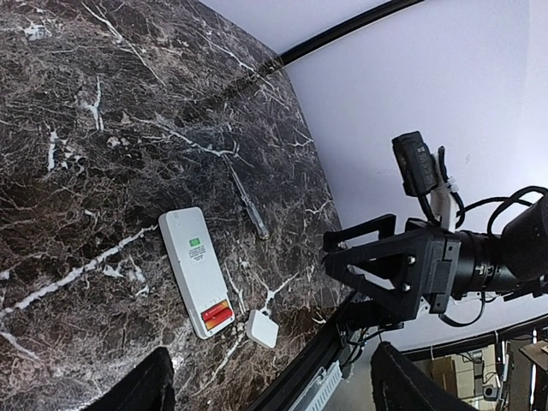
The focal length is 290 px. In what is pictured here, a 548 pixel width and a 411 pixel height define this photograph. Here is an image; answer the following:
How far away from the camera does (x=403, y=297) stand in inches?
7.41

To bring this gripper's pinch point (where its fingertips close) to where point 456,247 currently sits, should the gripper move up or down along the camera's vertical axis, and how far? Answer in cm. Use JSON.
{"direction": "up", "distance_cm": 2.3}

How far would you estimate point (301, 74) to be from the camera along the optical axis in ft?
2.910

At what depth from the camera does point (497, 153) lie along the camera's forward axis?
604mm

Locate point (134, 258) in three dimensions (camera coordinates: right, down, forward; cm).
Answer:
(-12.4, 4.8, 25.2)

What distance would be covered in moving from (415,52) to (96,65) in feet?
2.651

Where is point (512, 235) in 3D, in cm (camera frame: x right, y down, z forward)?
(19.4, 2.2, 17.5)

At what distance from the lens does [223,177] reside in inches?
16.06

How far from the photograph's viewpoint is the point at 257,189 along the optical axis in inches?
18.60

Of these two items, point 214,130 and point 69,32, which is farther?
point 214,130

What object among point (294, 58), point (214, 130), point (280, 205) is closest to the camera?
point (214, 130)

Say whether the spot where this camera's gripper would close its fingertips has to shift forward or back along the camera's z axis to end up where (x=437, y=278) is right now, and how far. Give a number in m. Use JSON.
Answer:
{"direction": "forward", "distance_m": 0.094}

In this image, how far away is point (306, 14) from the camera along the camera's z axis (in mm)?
697

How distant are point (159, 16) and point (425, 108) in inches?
27.12

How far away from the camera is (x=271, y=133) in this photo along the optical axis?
587 millimetres

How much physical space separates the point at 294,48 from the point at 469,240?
849 millimetres

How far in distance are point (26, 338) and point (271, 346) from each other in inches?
11.50

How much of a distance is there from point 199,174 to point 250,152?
143mm

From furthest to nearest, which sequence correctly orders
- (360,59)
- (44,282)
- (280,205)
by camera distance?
(360,59) → (280,205) → (44,282)

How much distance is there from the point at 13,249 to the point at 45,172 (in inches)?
2.82

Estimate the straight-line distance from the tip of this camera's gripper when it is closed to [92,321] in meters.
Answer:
0.182

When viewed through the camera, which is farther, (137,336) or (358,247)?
(137,336)

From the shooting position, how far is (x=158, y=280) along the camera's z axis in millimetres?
267

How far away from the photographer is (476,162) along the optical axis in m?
0.638

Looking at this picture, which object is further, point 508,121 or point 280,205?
point 508,121

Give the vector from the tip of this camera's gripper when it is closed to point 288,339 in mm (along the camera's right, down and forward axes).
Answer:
(31, 148, 323)

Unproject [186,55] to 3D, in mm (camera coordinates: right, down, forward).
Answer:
(-129, -242, 417)
